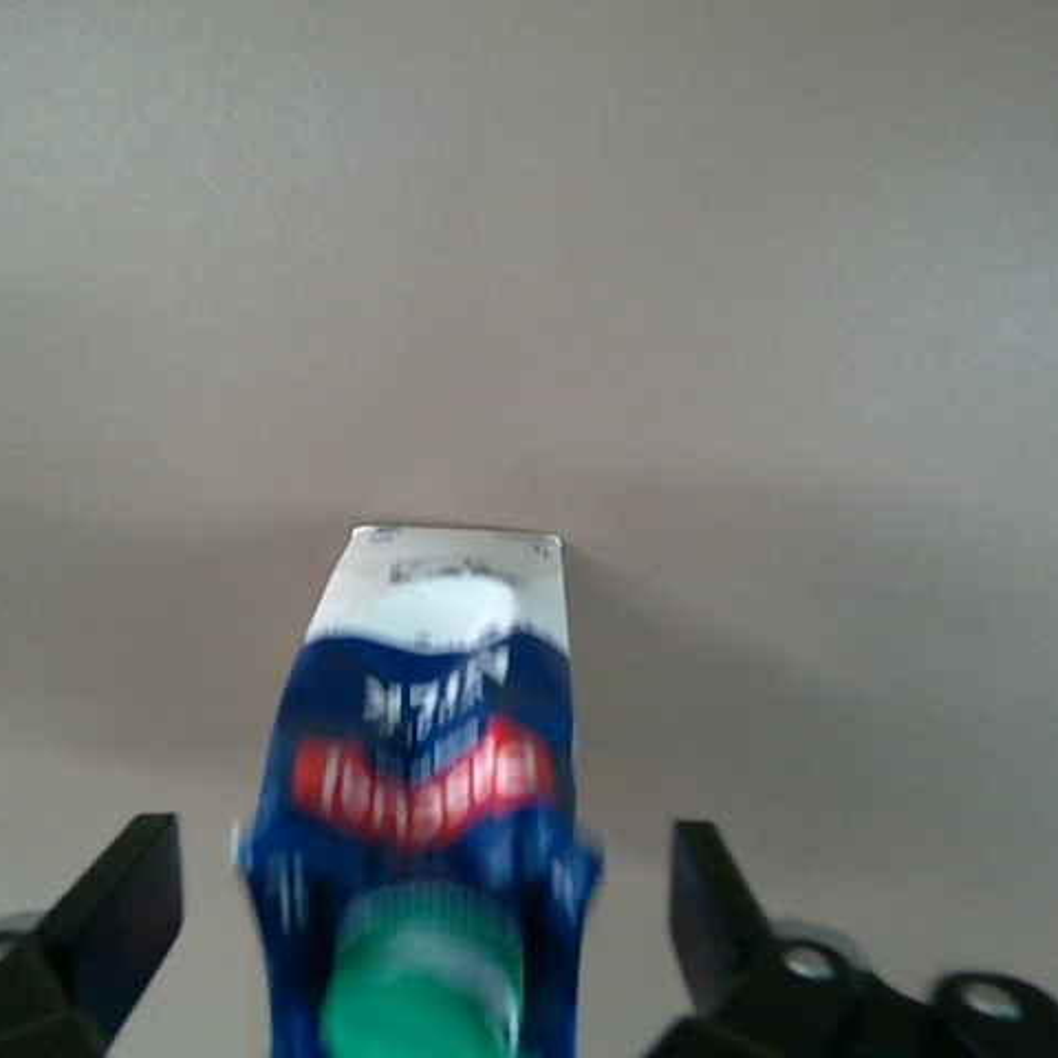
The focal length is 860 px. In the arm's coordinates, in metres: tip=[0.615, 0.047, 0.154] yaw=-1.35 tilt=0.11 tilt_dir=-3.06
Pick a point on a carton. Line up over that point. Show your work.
Carton: pixel (439, 728)
Spot straight below the gripper: (434, 842)
Error right in the image ≈ 0.001 m
Error up in the image ≈ 0.021 m
Image right, in the arm's axes = (cos(yaw), sin(yaw)) = (cos(-1.35), sin(-1.35)) = (0.219, -0.976)
Image up, in the arm's axes = (-sin(yaw), cos(yaw)) = (0.976, 0.219)
Move = error right × image right + error up × image up = 0.001 × (0.219, -0.976) + 0.021 × (0.976, 0.219) = (0.021, 0.004) m
Goal = tip + move = (0.615, 0.047) + (0.021, 0.004) = (0.636, 0.051) m
Distance to move = √(0.021² + 0.004²) = 0.021 m
Already lined up (within 0.02 m)? 0.021 ≥ 0.02, so no
